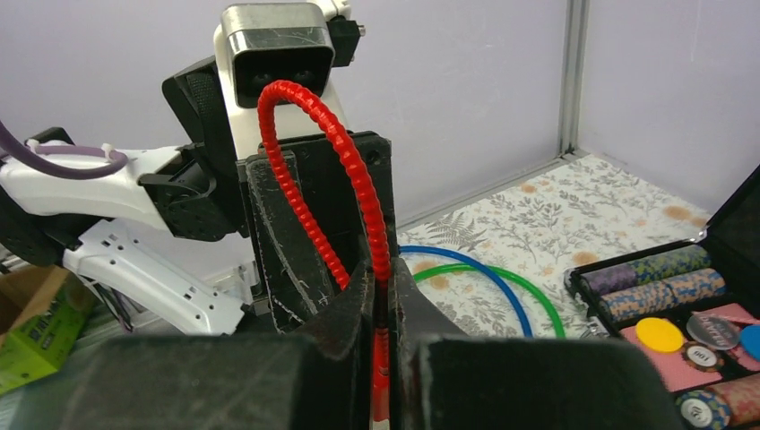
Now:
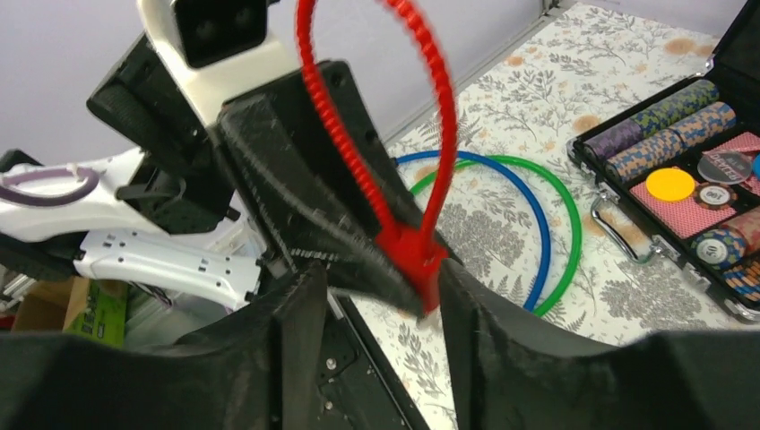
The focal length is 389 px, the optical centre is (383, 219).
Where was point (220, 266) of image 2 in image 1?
[206, 299]
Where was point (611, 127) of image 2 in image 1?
[608, 267]
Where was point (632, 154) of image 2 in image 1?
[625, 296]
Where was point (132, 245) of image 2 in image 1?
[129, 251]
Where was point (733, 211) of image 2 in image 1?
[719, 377]
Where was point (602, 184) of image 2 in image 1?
[593, 318]
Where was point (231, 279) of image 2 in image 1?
[212, 316]
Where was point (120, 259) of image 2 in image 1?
[112, 261]
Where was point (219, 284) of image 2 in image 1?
[198, 317]
